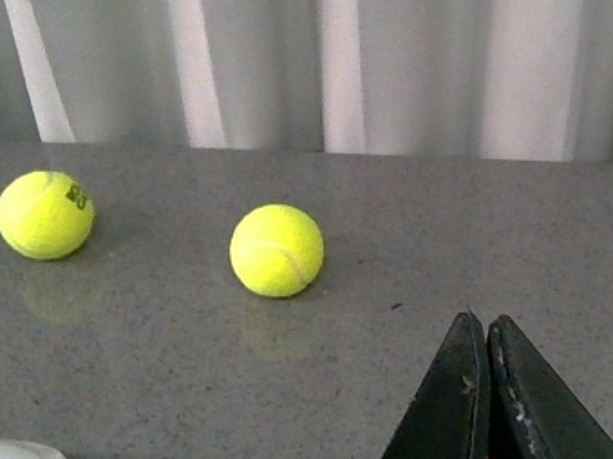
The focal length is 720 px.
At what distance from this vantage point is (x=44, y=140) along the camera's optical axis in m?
0.79

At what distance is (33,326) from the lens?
54.7cm

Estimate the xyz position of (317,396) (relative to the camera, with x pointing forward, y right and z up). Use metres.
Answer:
(0.468, 0.008, -0.105)

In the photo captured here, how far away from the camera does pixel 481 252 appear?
58.1cm

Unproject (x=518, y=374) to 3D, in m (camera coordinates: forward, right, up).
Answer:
(0.083, 0.025, -0.017)

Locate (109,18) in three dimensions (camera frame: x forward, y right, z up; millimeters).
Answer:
(719, -190, 206)

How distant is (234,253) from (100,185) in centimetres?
23.0

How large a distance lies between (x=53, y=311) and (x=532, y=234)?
0.38 metres

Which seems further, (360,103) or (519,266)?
(360,103)

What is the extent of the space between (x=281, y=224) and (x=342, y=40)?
0.23 meters

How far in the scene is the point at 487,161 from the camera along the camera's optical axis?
2.311ft

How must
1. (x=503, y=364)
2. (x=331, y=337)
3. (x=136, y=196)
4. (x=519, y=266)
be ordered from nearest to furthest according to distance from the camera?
(x=503, y=364) → (x=331, y=337) → (x=519, y=266) → (x=136, y=196)

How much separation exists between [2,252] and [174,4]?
0.26 metres

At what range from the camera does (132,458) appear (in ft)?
1.45

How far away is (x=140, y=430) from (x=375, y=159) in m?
0.36

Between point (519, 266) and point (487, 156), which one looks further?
point (487, 156)

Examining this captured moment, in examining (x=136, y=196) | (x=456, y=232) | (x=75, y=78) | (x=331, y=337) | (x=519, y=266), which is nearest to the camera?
(x=331, y=337)

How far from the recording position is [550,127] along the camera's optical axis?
2.247ft

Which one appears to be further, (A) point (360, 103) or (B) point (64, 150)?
(B) point (64, 150)

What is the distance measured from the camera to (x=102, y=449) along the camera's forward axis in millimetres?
450

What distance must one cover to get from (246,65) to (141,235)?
0.647 ft

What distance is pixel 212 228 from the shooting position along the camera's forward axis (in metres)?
0.63

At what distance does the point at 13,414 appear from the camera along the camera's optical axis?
47.9 cm
